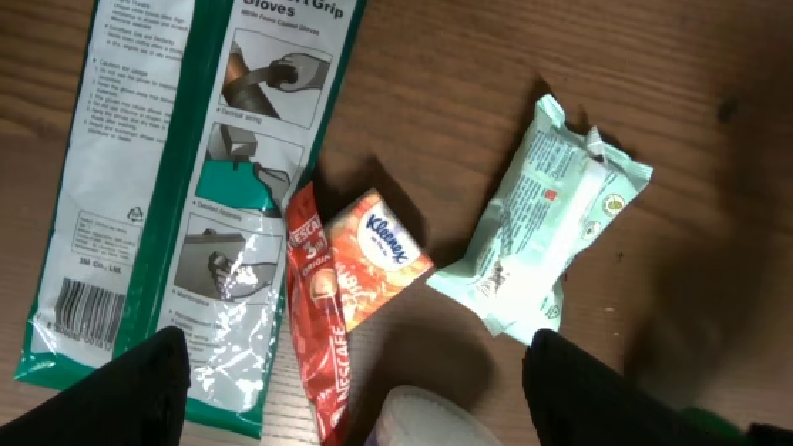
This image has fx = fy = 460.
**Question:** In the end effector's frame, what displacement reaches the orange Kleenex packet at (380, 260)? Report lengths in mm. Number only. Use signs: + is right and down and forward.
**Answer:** +15, +68, +131

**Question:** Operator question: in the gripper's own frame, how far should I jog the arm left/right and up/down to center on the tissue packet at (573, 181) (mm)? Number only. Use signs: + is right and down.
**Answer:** +118, +33

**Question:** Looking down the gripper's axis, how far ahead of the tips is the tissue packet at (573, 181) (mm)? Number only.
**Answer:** 153

